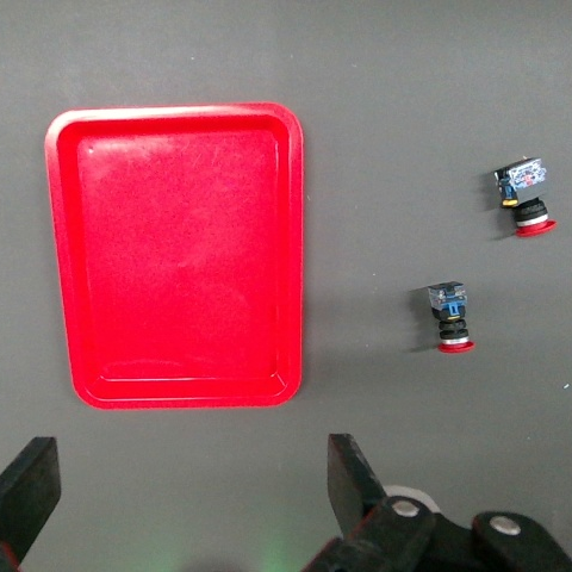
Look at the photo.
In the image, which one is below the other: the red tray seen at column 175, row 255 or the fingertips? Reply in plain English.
In the image, the fingertips are below the red tray seen at column 175, row 255.

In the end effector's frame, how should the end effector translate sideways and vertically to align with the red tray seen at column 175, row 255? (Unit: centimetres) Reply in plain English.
Move 4.5 cm to the left and 7.1 cm up.

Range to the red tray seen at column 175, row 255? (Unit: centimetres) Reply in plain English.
The depth is 52.5 cm.

